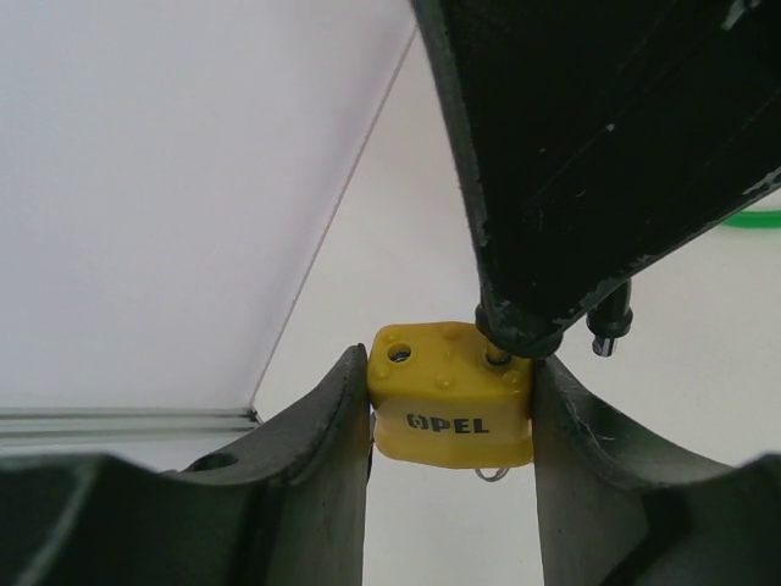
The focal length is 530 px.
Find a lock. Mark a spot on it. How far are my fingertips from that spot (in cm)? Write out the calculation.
Where the fingertips would meet: pixel (455, 357), depth ≈ 14.9 cm
Lock: pixel (449, 397), depth ≈ 13.4 cm
Forward = object depth − fingertip depth = 13.4 − 14.9 = -1.5 cm
Right of the fingertips ≈ -0.1 cm
Down from the fingertips ≈ 0.9 cm
Total distance = √(forward² + right² + down²) = √((-1.5)² + (-0.1)² + 0.9²) = 1.8 cm
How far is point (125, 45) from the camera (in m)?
0.51
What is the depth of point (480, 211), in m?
0.09
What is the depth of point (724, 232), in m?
0.37
